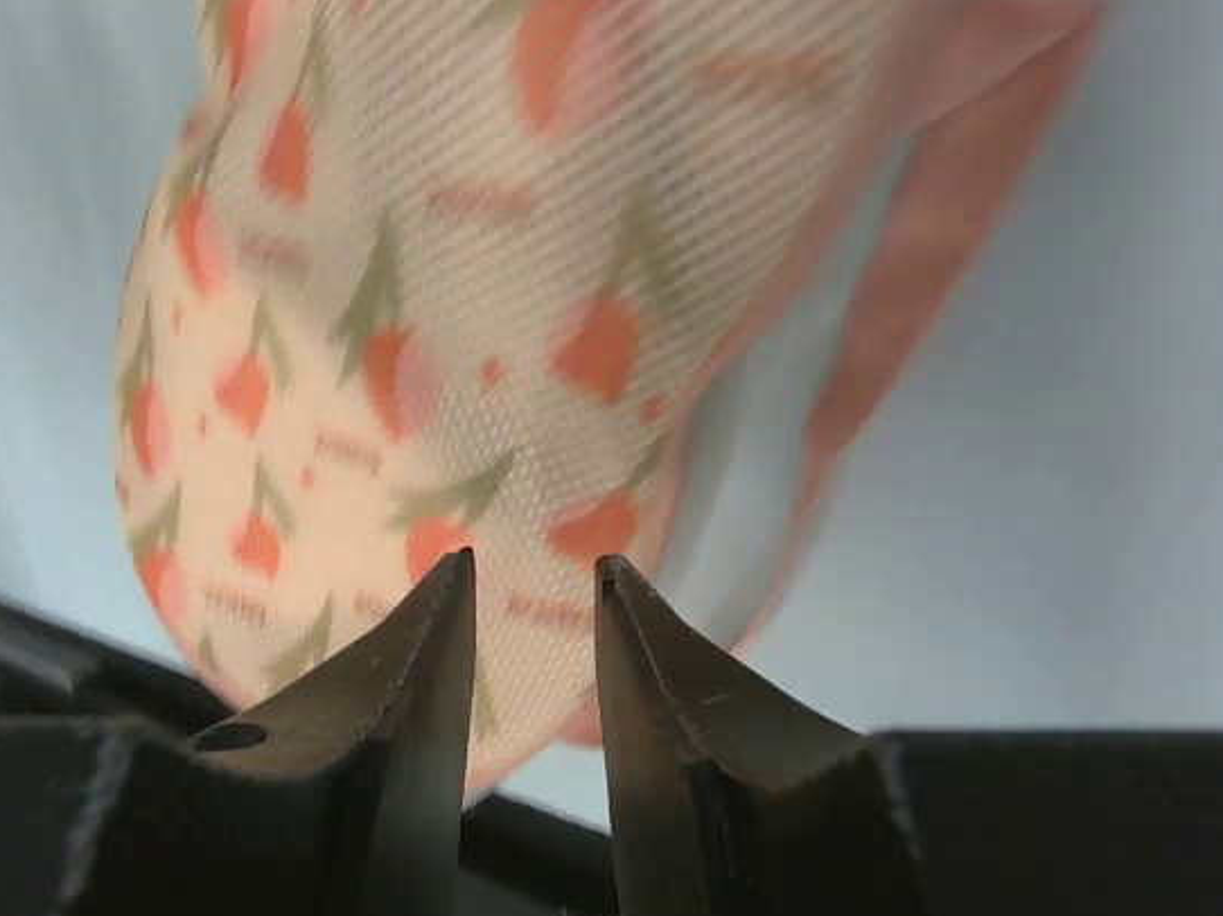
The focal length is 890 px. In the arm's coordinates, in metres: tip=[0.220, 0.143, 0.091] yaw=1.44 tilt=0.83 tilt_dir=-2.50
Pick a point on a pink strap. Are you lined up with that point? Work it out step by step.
Pink strap: at (1009, 62)
Where the gripper would land if it went straight down: (668, 492)
Gap right in the image: about 0.048 m
Gap up in the image: about 0.080 m
Image right, in the arm's axes = (cos(yaw), sin(yaw)) = (cos(1.44), sin(1.44)) = (0.130, 0.991)
Image up, in the arm's axes = (-sin(yaw), cos(yaw)) = (-0.991, 0.130)
Move = gap right * image right + gap up * image up = 0.048 * (0.130, 0.991) + 0.080 * (-0.991, 0.130) = (-0.073, 0.058) m
Target = tip + move = (0.220, 0.143) + (-0.073, 0.058) = (0.147, 0.201) m
Distance to move = sqrt((-0.073)^2 + 0.058^2) = 0.093 m
Lined up (within 0.02 m)? 0.093 >= 0.02, so no
